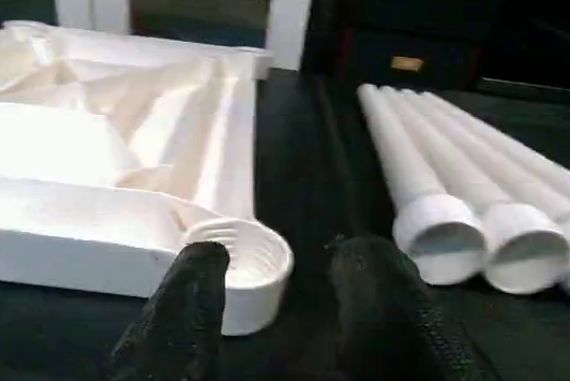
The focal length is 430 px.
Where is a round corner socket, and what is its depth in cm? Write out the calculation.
Location: (528, 253)
Opposite edges: (523, 204), (528, 293)
Size in pixels = sqrt((528 - 523)**2 + (293 - 204)**2) = 89 px
Real size ~ 6.1 cm
Distance from the camera = focal length * real size / size in pixels = 430 * 6.1 / 89 = 29.5 cm
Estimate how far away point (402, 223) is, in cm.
28.6
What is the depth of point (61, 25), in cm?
76.1
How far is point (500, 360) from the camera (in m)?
0.239
